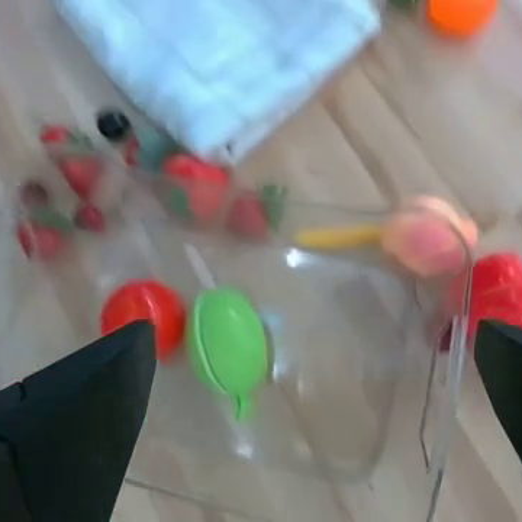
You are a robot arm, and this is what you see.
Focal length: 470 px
Laterally, the red round fruit located at 144,299 lies away from the gripper tips by 10.0 cm to the left.
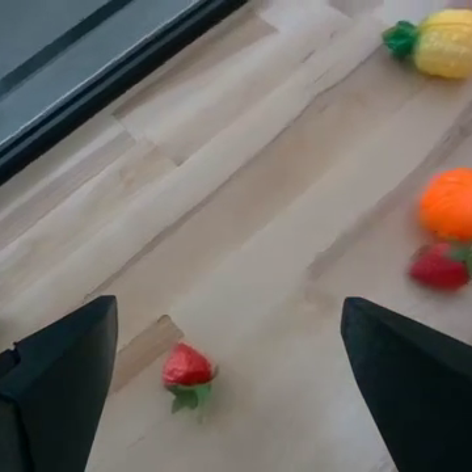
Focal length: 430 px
Laterally, the small red toy strawberry located at 446,266 lies away from the gripper tips by 15.5 cm to the right.
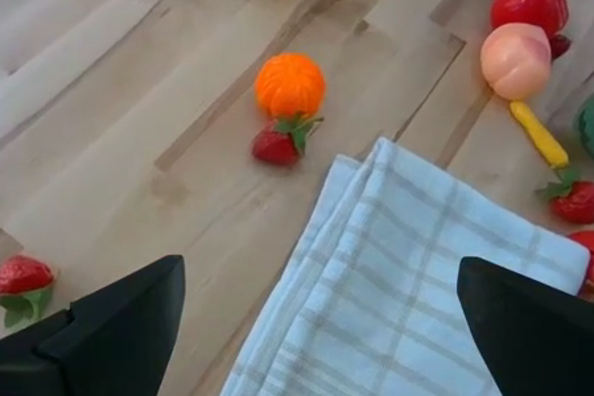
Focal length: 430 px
Laterally, the orange toy located at 291,82 lies away from the gripper tips by 0.6 cm to the left.
